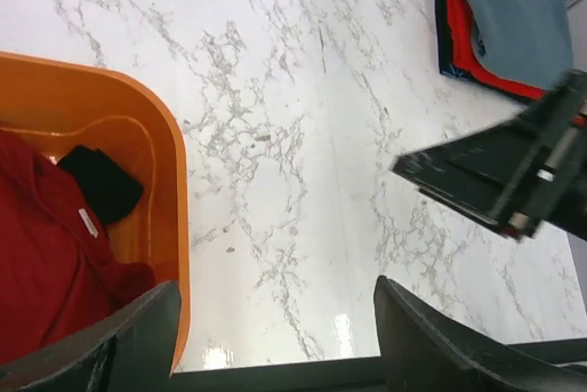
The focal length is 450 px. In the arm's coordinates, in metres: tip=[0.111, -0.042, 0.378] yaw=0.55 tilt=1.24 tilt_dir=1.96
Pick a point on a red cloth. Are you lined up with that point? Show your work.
Red cloth: pixel (11, 274)
Spot straight below the gripper: (133, 350)
Error right in the picture ≈ -0.112 m
Error up in the picture ≈ 0.050 m
Picture right, in the arm's axes = (cos(yaw), sin(yaw)) = (cos(0.55), sin(0.55)) = (0.853, 0.523)
Picture up, in the arm's axes = (-sin(yaw), cos(yaw)) = (-0.523, 0.853)
Move = error right × picture right + error up × picture up = -0.112 × (0.853, 0.523) + 0.050 × (-0.523, 0.853) = (-0.122, -0.016) m
New position = tip + move = (0.111, -0.042) + (-0.122, -0.016) = (-0.011, -0.058) m
Length of the move = √((-0.122)² + (-0.016)²) = 0.123 m
Lined up (within 0.02 m)? 0.123 ≥ 0.02, so no
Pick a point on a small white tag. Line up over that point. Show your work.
Small white tag: pixel (82, 212)
Spot straight below the gripper: (133, 350)
Error right in the picture ≈ -0.066 m
Error up in the picture ≈ 0.114 m
Picture right, in the arm's axes = (cos(yaw), sin(yaw)) = (cos(0.55), sin(0.55)) = (0.853, 0.523)
Picture up, in the arm's axes = (-sin(yaw), cos(yaw)) = (-0.523, 0.853)
Move = error right × picture right + error up × picture up = -0.066 × (0.853, 0.523) + 0.114 × (-0.523, 0.853) = (-0.116, 0.063) m
New position = tip + move = (0.111, -0.042) + (-0.116, 0.063) = (-0.005, 0.021) m
Length of the move = √((-0.116)² + 0.063²) = 0.132 m
Lined up already (within 0.02 m)? 0.132 ≥ 0.02, so no
